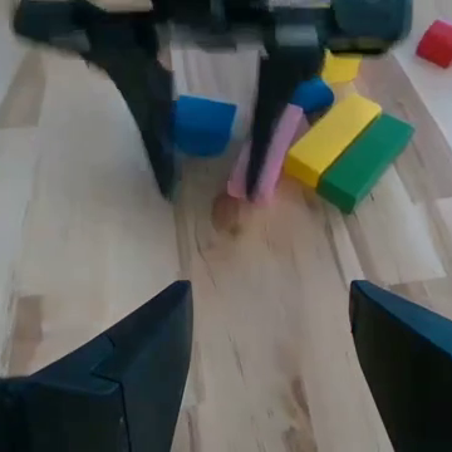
- Would taping a card over the left half of the image leave the green bar at column 365, row 161 mostly uncovered?
- Yes
- In a 1x2 grid whose cells are indexed by decreasing x, which cell contains the green bar at column 365, row 161, column 1 or column 0?
- Column 0
- Viewed in portrait after an anticlockwise quarter-turn, does the yellow bar at column 333, row 136 lie toward the bottom or top?
- Top
- Would tapping the yellow bar at column 333, row 136 from the left move it closer to the middle of the image?
- No
